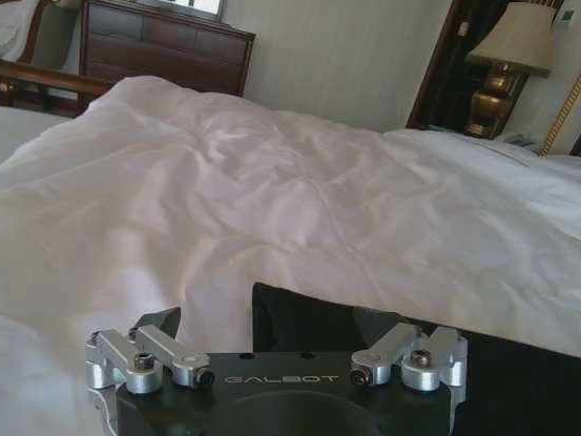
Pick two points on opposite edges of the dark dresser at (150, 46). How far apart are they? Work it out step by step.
Actual span: about 112.6 cm
Edges: (81, 35), (248, 63)
Apparent span = sqrt((248 - 81)^2 + (63 - 35)^2) = 169 px
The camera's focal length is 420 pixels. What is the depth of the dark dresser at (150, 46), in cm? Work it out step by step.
Depth = focal length * actual span / apparent span = 420 * 112.6 / 169 = 279.8 cm
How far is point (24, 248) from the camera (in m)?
0.35
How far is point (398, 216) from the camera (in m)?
0.70
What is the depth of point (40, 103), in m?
3.23
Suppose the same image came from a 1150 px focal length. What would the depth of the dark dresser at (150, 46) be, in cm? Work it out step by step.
Depth = focal length * actual span / apparent span = 1150 * 112.6 / 169 = 766.2 cm
